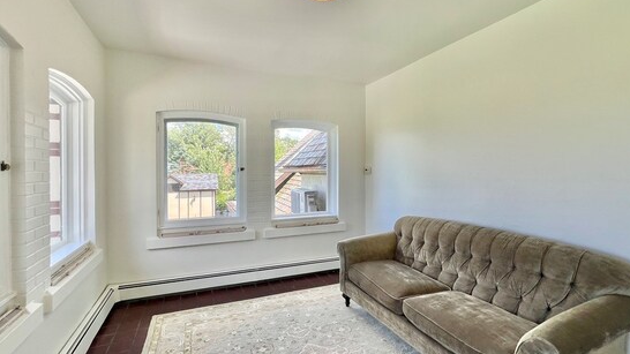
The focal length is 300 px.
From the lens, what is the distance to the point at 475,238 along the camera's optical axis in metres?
2.34

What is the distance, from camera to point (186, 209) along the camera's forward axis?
3.52 m

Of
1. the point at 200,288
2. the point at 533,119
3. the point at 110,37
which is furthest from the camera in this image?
the point at 200,288

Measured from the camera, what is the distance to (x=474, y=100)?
2662 mm

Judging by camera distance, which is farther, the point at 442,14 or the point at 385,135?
the point at 385,135

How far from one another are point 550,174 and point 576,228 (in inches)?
15.6

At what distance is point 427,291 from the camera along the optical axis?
224cm

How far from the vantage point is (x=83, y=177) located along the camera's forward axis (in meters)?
2.71

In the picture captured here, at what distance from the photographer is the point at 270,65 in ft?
11.4

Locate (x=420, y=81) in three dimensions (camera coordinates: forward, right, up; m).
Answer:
(3.29, 1.17, 1.06)

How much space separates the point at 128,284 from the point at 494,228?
3.50 m

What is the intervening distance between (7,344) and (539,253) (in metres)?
2.86

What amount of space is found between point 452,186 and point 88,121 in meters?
3.34

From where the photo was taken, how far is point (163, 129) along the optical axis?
133 inches

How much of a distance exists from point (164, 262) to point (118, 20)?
2325mm

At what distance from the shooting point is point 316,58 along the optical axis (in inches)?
129

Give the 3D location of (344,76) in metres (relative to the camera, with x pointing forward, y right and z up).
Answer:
(3.93, 0.39, 1.31)

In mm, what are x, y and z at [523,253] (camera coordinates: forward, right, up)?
(1996, 1419, -517)

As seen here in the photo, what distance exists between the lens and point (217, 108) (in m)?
3.52

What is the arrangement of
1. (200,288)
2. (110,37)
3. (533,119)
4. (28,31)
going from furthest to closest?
(200,288), (110,37), (533,119), (28,31)

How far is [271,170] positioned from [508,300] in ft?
8.98

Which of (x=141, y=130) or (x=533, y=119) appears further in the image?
(x=141, y=130)
